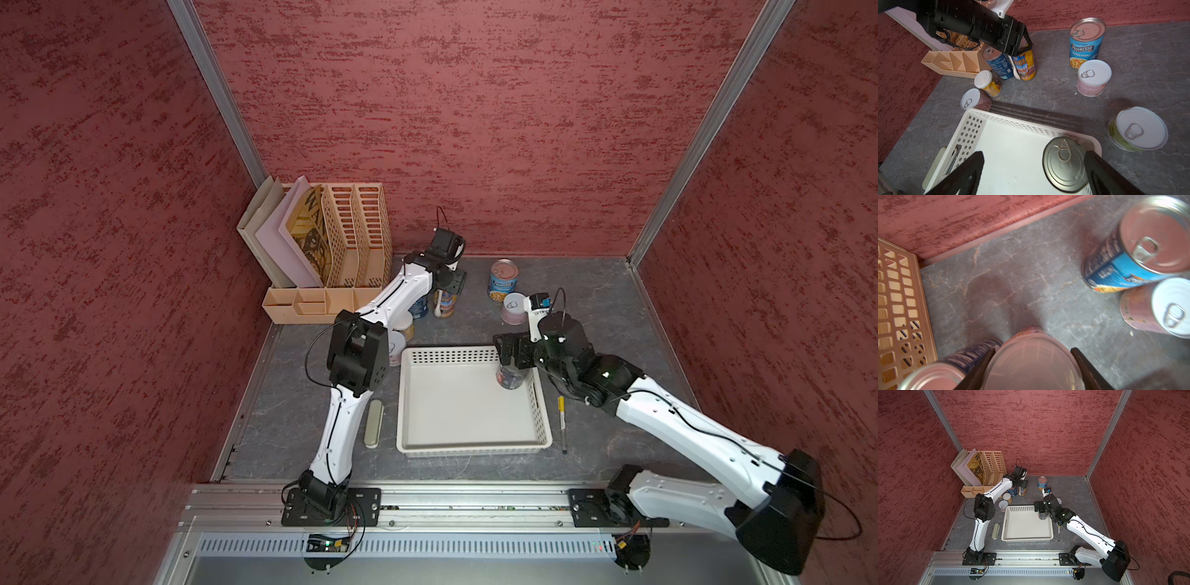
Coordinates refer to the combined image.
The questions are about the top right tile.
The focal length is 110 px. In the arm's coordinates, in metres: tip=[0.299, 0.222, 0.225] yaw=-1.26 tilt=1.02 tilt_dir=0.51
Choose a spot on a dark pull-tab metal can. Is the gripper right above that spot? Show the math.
Dark pull-tab metal can: pixel (1065, 163)
Where the gripper would land: (1051, 160)
Gap right in the image ≈ 0.022 m
Gap up in the image ≈ -0.003 m
Image right, in the arm's axes = (cos(yaw), sin(yaw)) = (cos(-1.26), sin(-1.26)) = (0.306, -0.952)
Image up, in the arm's axes = (-sin(yaw), cos(yaw)) = (0.952, 0.306)
Move = gap right × image right + gap up × image up = 0.022 × (0.306, -0.952) + (-0.003) × (0.952, 0.306) = (0.004, -0.022) m
Target = tip + move = (0.299, 0.222) + (0.004, -0.022) = (0.303, 0.200) m
Distance to move = √(0.004² + (-0.022)²) = 0.022 m
Lined up (within 0.02 m)? 0.022 ≥ 0.02, so no
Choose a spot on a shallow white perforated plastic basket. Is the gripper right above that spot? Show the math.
Shallow white perforated plastic basket: pixel (970, 131)
Where the gripper would land: (1051, 160)
Gap right in the image ≈ -0.241 m
Gap up in the image ≈ 0.069 m
Image right, in the arm's axes = (cos(yaw), sin(yaw)) = (cos(-1.26), sin(-1.26)) = (0.306, -0.952)
Image up, in the arm's axes = (-sin(yaw), cos(yaw)) = (0.952, 0.306)
Move = gap right × image right + gap up × image up = -0.241 × (0.306, -0.952) + 0.069 × (0.952, 0.306) = (-0.008, 0.251) m
Target = tip + move = (0.299, 0.222) + (-0.008, 0.251) = (0.291, 0.473) m
Distance to move = √((-0.008)² + 0.251²) = 0.251 m
Lined up (within 0.02 m)? 0.251 ≥ 0.02, so no
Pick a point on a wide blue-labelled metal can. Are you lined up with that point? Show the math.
Wide blue-labelled metal can: pixel (999, 65)
Where the gripper would land: (1051, 160)
Gap right in the image ≈ -0.156 m
Gap up in the image ≈ 0.259 m
Image right, in the arm's axes = (cos(yaw), sin(yaw)) = (cos(-1.26), sin(-1.26)) = (0.306, -0.952)
Image up, in the arm's axes = (-sin(yaw), cos(yaw)) = (0.952, 0.306)
Move = gap right × image right + gap up × image up = -0.156 × (0.306, -0.952) + 0.259 × (0.952, 0.306) = (0.199, 0.228) m
Target = tip + move = (0.299, 0.222) + (0.199, 0.228) = (0.498, 0.450) m
Distance to move = √(0.199² + 0.228²) = 0.303 m
Lined up (within 0.02 m)? 0.303 ≥ 0.02, so no
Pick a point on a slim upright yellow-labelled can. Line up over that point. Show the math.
Slim upright yellow-labelled can: pixel (1025, 67)
Where the gripper would land: (1051, 160)
Gap right in the image ≈ -0.069 m
Gap up in the image ≈ 0.241 m
Image right, in the arm's axes = (cos(yaw), sin(yaw)) = (cos(-1.26), sin(-1.26)) = (0.306, -0.952)
Image up, in the arm's axes = (-sin(yaw), cos(yaw)) = (0.952, 0.306)
Move = gap right × image right + gap up × image up = -0.069 × (0.306, -0.952) + 0.241 × (0.952, 0.306) = (0.208, 0.139) m
Target = tip + move = (0.299, 0.222) + (0.208, 0.139) = (0.507, 0.361) m
Distance to move = √(0.208² + 0.139²) = 0.250 m
Already lined up (within 0.02 m)? 0.250 ≥ 0.02, so no
